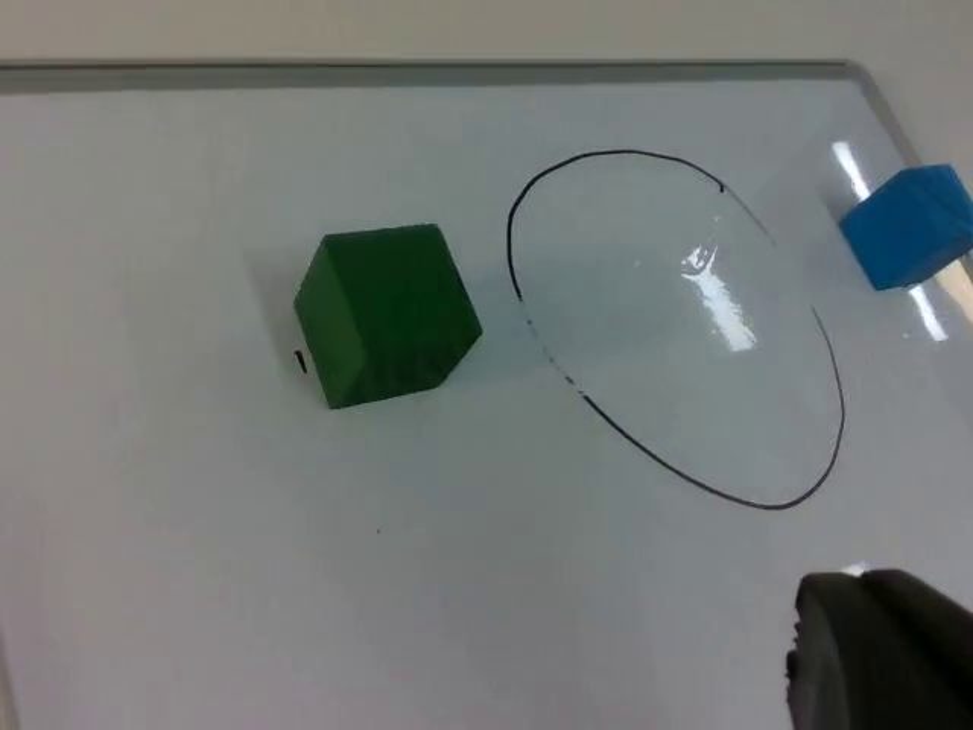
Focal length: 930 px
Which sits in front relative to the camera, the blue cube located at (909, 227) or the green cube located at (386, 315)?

The green cube sits closer.

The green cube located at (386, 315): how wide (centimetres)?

It measures about 7 cm.

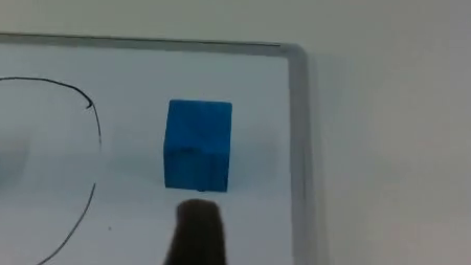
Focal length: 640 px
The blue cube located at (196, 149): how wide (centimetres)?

It measures about 5 cm.

